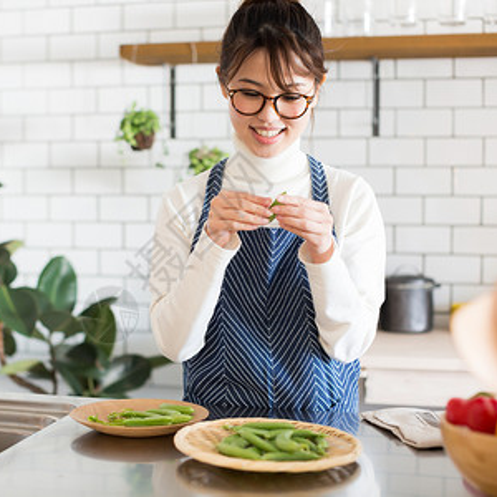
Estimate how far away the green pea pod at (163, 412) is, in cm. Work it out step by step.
Edges: (145, 412), (185, 414)
True size ~ 7.2 cm
Size in pixels = sqrt((185 - 145)**2 + (414 - 412)**2) = 40 px
Focal length ~ 810 px
Depth = focal length * true size / size in pixels = 810 * 7.2 / 40 = 145.8 cm
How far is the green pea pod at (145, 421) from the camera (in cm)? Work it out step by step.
Edges: (123, 423), (171, 421)
True size ~ 8.5 cm
Size in pixels = sqrt((171 - 123)**2 + (423 - 421)**2) = 48 px
Depth = focal length * true size / size in pixels = 810 * 8.5 / 48 = 143.4 cm
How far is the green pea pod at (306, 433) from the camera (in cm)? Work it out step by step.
Edges: (294, 432), (324, 437)
True size ~ 4.9 cm
Size in pixels = sqrt((324 - 294)**2 + (437 - 432)**2) = 30 px
Depth = focal length * true size / size in pixels = 810 * 4.9 / 30 = 132.3 cm
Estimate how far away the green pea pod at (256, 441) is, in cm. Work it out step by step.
Edges: (239, 429), (276, 451)
True size ~ 6.7 cm
Size in pixels = sqrt((276 - 239)**2 + (451 - 429)**2) = 43 px
Depth = focal length * true size / size in pixels = 810 * 6.7 / 43 = 126.2 cm
